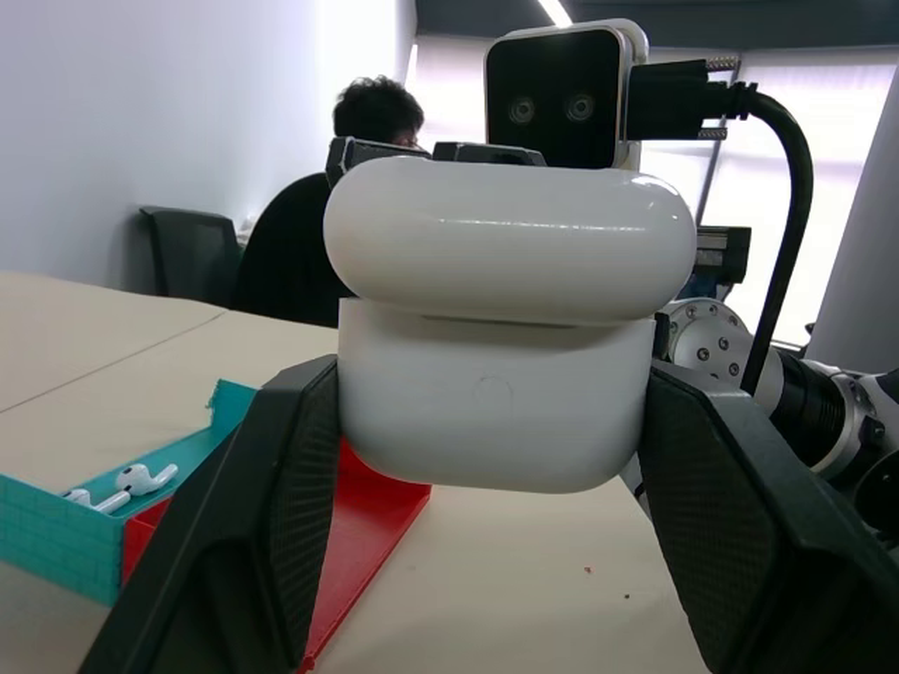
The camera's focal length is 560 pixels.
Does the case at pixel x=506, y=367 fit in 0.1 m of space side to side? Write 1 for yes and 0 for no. 1
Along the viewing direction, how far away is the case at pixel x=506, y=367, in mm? It's 84 mm away.
